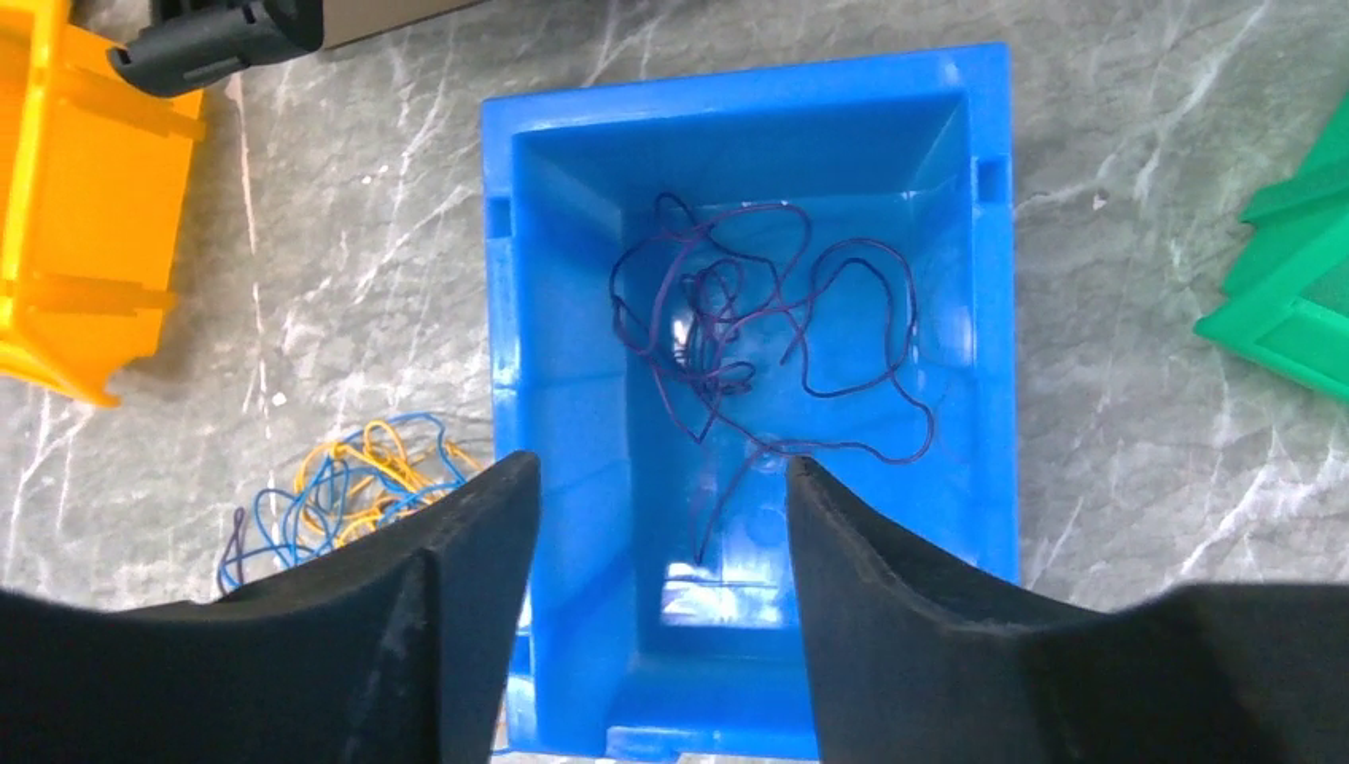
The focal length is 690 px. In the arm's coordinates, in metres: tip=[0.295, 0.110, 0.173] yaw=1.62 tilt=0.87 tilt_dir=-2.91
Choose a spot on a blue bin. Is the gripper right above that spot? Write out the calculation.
Blue bin: pixel (657, 669)
Spot straight below the gripper: (753, 413)
Offset right in the picture ≈ -0.041 m
Offset up in the picture ≈ -0.114 m
Picture right, in the arm's axes = (cos(yaw), sin(yaw)) = (cos(1.62), sin(1.62)) = (-0.049, 0.999)
Picture up, in the arm's axes = (-sin(yaw), cos(yaw)) = (-0.999, -0.049)
Move = offset right · picture right + offset up · picture up = -0.041 · (-0.049, 0.999) + (-0.114) · (-0.999, -0.049) = (0.116, -0.035) m
Target = tip + move = (0.295, 0.110) + (0.116, -0.035) = (0.411, 0.075) m
Distance to move = √(0.116² + (-0.035)²) = 0.121 m
Lined up (within 0.02 m)? 0.121 ≥ 0.02, so no
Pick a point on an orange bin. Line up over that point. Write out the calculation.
Orange bin: pixel (96, 139)
Spot straight below the gripper: (753, 413)
Offset right in the picture ≈ -0.285 m
Offset up in the picture ≈ 0.122 m
Picture right, in the arm's axes = (cos(yaw), sin(yaw)) = (cos(1.62), sin(1.62)) = (-0.049, 0.999)
Picture up, in the arm's axes = (-sin(yaw), cos(yaw)) = (-0.999, -0.049)
Move = offset right · picture right + offset up · picture up = -0.285 · (-0.049, 0.999) + 0.122 · (-0.999, -0.049) = (-0.108, -0.291) m
Target = tip + move = (0.295, 0.110) + (-0.108, -0.291) = (0.187, -0.181) m
Distance to move = √((-0.108)² + (-0.291)²) = 0.310 m
Lined up before the move (within 0.02 m)? 0.310 ≥ 0.02, so no
